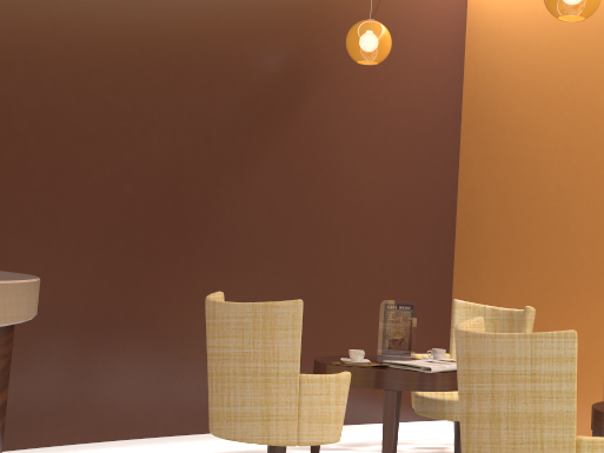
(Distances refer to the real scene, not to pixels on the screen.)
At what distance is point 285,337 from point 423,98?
10.9ft

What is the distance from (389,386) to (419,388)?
6.0 inches

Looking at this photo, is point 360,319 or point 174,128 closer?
point 174,128

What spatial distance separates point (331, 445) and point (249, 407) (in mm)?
2293

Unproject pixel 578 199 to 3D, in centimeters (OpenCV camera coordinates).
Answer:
(182, -17, 678)

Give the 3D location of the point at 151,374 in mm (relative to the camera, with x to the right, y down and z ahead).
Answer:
(-892, 879, 6406)

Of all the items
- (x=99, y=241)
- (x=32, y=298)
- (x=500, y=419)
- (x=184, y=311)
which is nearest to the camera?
(x=32, y=298)

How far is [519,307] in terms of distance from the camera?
7.19 meters

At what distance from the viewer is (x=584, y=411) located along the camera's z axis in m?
6.63

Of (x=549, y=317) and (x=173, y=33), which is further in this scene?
(x=549, y=317)

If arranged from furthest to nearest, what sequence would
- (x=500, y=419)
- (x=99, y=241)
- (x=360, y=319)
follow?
(x=360, y=319) > (x=99, y=241) > (x=500, y=419)

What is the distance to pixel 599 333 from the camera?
6552mm

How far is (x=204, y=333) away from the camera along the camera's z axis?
664 cm

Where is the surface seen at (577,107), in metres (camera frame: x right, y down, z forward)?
(1.84, -0.79, 6.84)

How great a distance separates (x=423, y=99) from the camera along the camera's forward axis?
25.1ft

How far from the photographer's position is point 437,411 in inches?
238

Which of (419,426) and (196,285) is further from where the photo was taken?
(419,426)

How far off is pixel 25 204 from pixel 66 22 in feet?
3.44

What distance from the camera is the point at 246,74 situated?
6.80m

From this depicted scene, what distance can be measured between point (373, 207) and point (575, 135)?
1.51 meters

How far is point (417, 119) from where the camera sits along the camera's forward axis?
7.63m

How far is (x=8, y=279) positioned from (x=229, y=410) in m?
2.59

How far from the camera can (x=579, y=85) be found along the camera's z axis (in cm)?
683
